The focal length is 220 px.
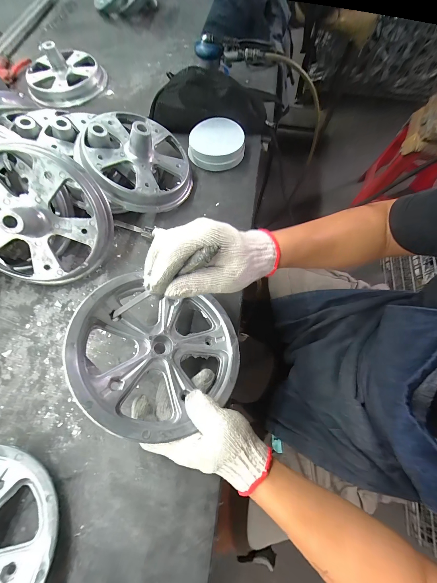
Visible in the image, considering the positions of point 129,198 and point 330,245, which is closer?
point 330,245

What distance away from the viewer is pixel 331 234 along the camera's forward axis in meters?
0.306

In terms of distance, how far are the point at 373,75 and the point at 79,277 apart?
1.428 m

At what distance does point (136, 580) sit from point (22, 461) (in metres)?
0.199

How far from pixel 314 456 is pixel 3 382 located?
514 millimetres

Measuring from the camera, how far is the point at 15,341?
1.194ft

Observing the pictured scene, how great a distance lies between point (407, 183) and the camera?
3.509ft

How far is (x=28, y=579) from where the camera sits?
0.240 metres

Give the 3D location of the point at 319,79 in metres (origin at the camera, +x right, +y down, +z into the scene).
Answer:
(0.406, -0.852, 0.889)

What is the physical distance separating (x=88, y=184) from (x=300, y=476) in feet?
1.676

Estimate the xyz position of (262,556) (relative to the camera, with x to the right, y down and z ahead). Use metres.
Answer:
(0.071, 0.431, 0.360)

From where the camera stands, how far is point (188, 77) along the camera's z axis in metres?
0.427

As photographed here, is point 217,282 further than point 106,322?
No

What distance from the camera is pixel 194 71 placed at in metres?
0.428

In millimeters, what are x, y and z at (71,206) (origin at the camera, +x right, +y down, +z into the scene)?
(-261, -151, 394)

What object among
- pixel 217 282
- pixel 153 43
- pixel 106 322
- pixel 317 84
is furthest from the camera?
pixel 317 84

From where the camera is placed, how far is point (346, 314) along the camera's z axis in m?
0.429

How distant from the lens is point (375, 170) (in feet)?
3.537

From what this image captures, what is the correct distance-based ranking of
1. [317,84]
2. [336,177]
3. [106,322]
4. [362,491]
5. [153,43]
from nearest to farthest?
[106,322] → [362,491] → [153,43] → [317,84] → [336,177]

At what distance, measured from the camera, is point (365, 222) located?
311 millimetres

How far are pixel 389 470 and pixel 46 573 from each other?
45.3 centimetres

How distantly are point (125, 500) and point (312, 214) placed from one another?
134.0 cm

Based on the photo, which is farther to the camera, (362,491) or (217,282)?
(362,491)
